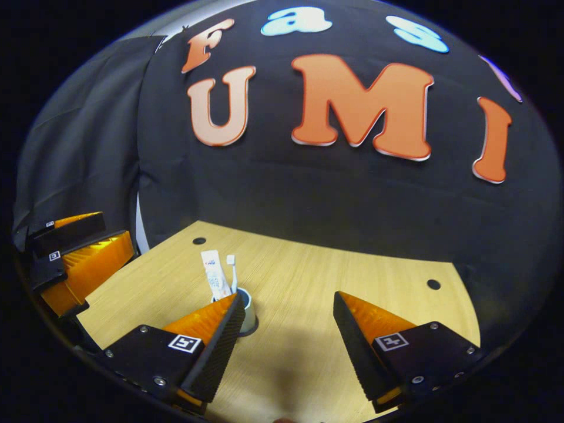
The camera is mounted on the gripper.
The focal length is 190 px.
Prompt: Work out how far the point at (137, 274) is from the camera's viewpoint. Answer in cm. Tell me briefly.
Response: The camera is separated from the point at (137, 274) by 43.6 centimeters.

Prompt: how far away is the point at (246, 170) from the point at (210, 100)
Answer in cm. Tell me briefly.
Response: The straight-line distance between the point at (210, 100) and the point at (246, 170) is 28.2 centimeters.

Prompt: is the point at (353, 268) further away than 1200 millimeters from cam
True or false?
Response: False

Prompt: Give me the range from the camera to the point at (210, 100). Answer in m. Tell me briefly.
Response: The estimated depth of the point at (210, 100) from the camera is 0.444 meters.

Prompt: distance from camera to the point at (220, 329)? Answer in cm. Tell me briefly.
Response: The point at (220, 329) lies at roughly 8.4 centimeters from the camera.

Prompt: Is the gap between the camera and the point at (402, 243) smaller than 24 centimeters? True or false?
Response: False

